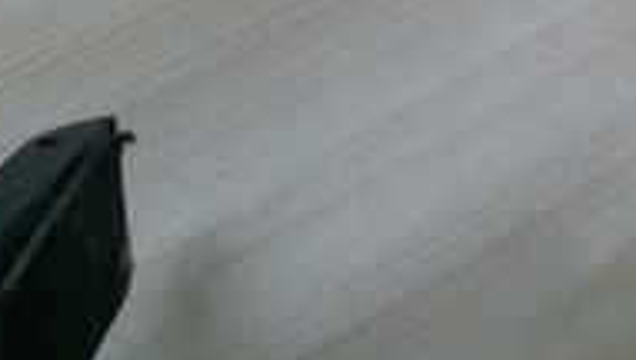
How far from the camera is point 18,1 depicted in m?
0.139

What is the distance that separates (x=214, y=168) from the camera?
131mm

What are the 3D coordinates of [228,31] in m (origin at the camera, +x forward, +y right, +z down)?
(0.137, -0.017, -0.029)

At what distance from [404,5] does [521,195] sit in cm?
4.2

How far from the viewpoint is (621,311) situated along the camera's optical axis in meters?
0.120

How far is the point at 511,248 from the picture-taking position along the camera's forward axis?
4.88 inches

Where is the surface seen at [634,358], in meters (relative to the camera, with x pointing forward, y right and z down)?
(0.118, 0.051, 0.028)

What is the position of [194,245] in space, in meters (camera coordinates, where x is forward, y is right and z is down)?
(0.128, -0.021, 0.011)

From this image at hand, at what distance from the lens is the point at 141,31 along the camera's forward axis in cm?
13.7

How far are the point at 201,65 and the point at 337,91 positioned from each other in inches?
1.05

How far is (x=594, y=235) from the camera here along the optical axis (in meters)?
0.124

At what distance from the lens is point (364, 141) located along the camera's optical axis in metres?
0.131

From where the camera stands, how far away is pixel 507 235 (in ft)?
0.408

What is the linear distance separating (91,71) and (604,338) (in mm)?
102

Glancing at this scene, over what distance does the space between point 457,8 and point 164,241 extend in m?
0.070

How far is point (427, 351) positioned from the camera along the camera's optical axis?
120mm
